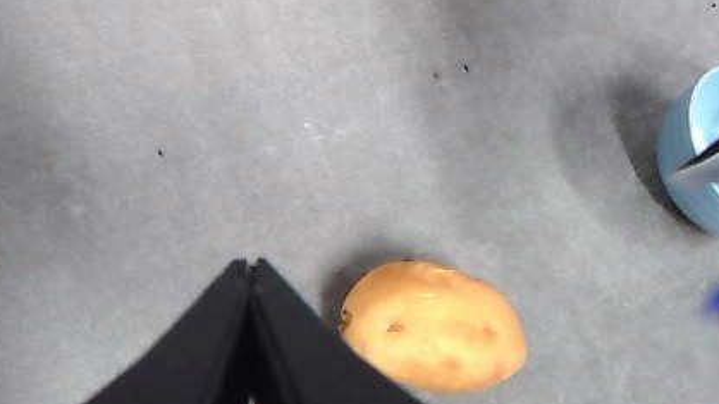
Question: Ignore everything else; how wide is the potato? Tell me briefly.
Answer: Somewhere near 61 millimeters.

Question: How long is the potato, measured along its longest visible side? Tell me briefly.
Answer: around 98 millimeters

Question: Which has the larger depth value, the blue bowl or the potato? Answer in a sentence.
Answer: The blue bowl is farther.

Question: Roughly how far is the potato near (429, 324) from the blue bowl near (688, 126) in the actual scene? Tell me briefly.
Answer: approx 229 millimeters

